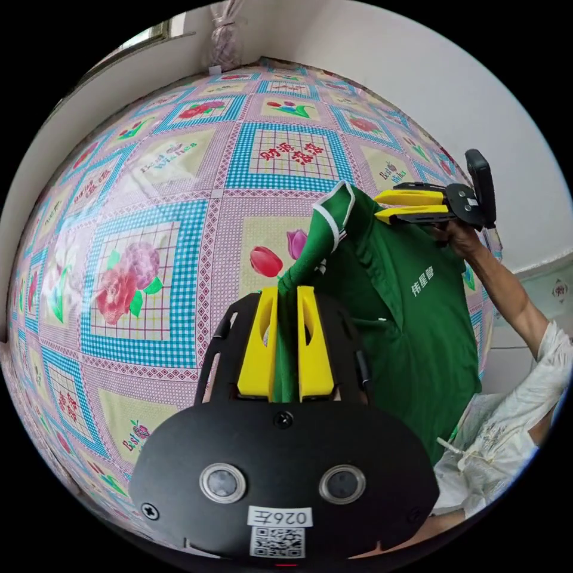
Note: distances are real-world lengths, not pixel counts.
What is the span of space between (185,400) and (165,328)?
110mm

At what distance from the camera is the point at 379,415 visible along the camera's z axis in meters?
0.046

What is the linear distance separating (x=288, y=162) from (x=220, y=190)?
0.502 ft

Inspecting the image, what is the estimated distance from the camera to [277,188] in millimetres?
269

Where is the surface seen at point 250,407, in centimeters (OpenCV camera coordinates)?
(-1.3, 4.0, 5.0)

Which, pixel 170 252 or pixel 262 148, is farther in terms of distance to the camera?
pixel 262 148

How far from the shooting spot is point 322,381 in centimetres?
6.5

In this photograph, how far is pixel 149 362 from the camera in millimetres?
188

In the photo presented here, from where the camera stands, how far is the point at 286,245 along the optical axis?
0.251 m

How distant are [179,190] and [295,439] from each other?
1.221ft

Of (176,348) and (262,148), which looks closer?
(176,348)

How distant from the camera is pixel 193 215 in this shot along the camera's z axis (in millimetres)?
237

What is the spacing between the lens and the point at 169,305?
0.209 m

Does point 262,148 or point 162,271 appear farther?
point 262,148

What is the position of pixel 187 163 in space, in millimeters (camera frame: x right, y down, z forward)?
(-213, -272, 254)

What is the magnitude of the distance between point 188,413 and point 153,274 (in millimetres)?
250

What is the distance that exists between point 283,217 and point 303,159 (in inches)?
6.69

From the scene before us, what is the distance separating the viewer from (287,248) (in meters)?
0.249

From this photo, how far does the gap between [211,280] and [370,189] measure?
1.205 ft

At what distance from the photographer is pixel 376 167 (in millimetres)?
329

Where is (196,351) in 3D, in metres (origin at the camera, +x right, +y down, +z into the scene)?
(-0.128, 0.083, 0.205)
